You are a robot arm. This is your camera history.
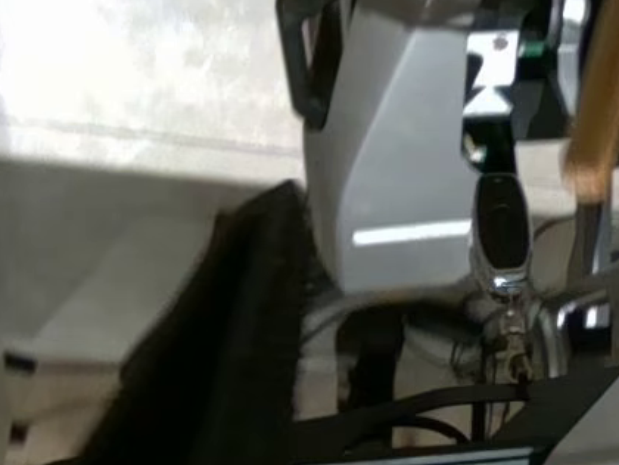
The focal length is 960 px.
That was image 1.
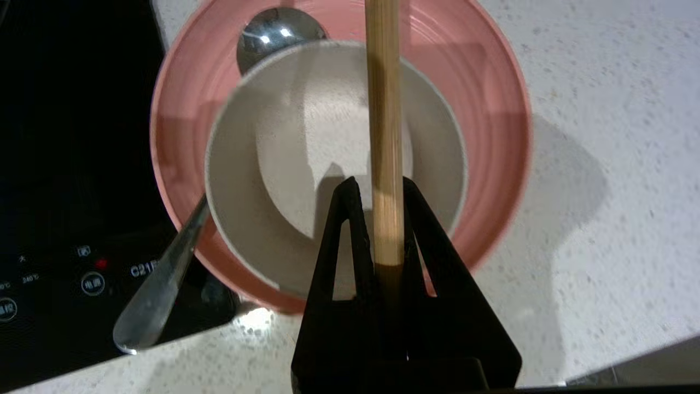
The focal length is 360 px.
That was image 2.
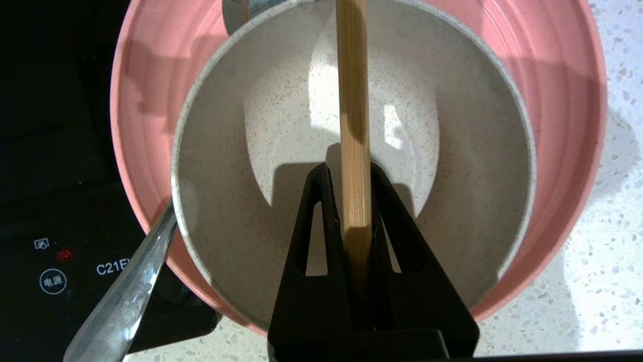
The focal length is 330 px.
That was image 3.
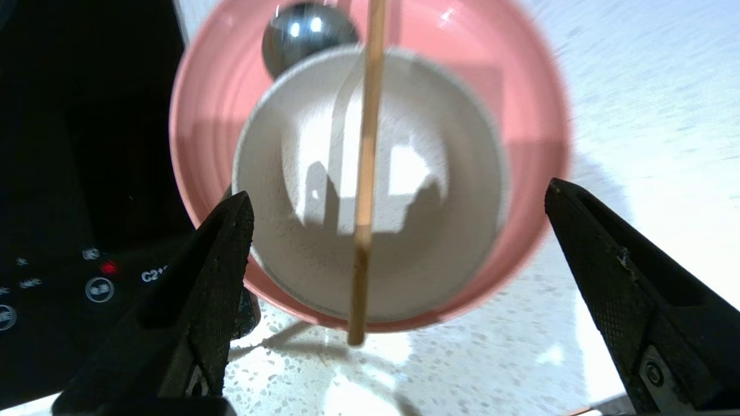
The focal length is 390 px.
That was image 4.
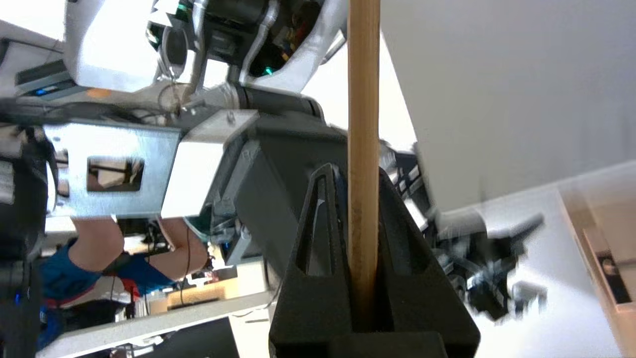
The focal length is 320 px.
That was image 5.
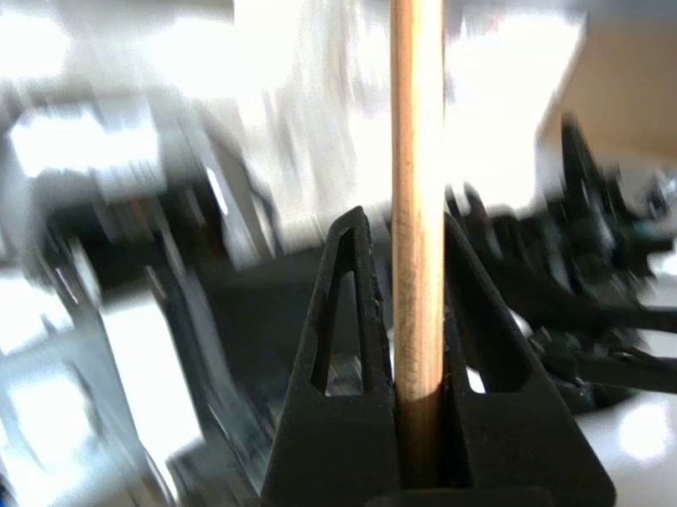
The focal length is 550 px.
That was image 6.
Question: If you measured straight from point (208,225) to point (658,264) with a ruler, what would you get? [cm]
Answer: 70.8 cm

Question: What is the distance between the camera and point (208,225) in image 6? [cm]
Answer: 98.0 cm

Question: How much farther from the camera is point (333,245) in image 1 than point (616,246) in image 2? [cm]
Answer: 65.7 cm

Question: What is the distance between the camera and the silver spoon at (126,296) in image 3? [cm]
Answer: 12.3 cm

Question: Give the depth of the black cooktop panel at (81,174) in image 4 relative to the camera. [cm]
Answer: 20.3 cm

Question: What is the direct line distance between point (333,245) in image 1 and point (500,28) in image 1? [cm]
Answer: 26.1 cm

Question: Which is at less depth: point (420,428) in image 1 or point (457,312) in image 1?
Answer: point (420,428) in image 1

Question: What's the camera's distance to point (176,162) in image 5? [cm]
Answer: 36.3 cm

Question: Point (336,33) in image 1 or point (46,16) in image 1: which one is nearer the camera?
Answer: point (336,33) in image 1

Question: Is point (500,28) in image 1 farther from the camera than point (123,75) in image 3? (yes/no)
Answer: yes

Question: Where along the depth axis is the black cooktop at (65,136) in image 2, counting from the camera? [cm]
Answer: 20.3 cm

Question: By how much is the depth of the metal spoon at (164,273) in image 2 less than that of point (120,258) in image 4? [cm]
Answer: 3.2 cm

